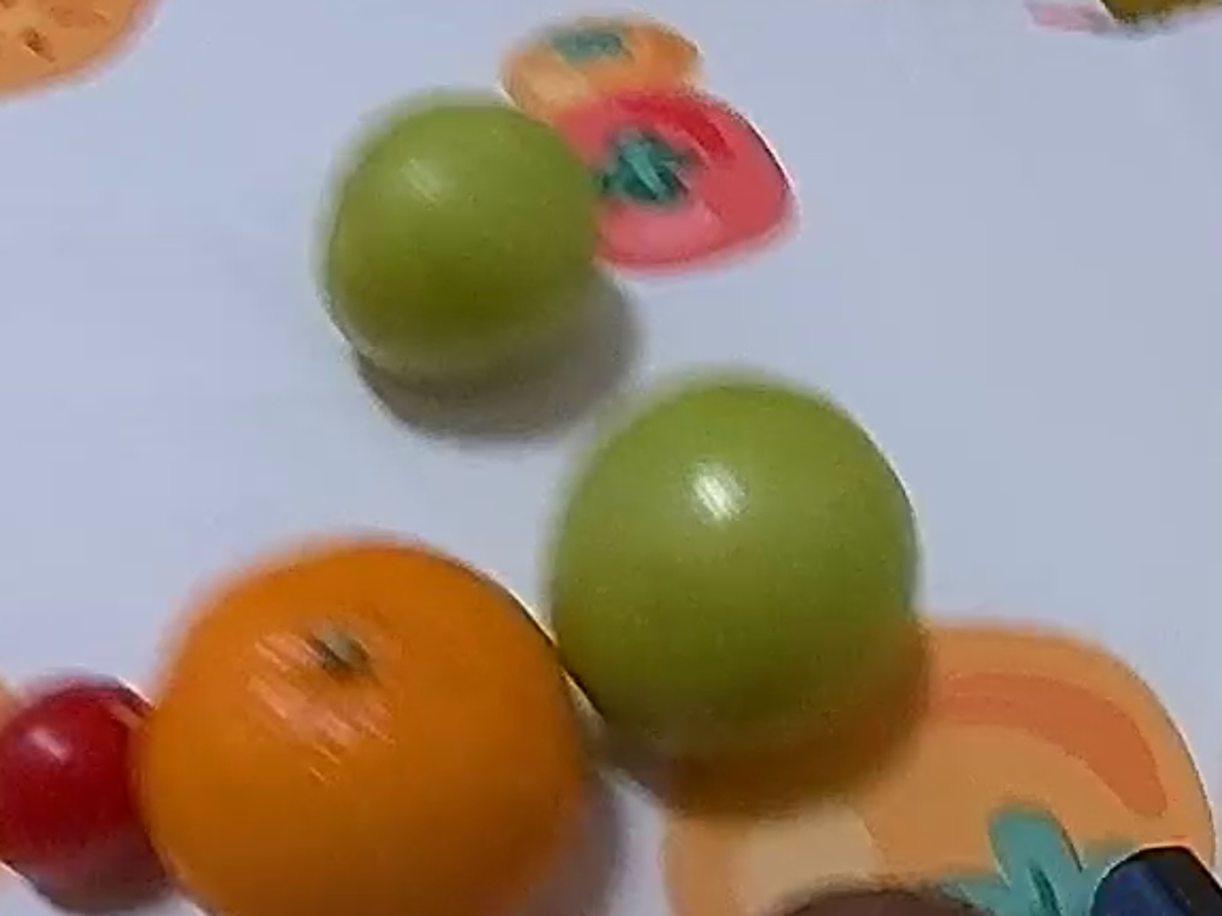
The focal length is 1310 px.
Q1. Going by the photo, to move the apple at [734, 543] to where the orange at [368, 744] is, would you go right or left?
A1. left

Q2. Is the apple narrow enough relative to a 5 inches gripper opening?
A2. Yep

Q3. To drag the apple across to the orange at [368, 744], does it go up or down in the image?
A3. down

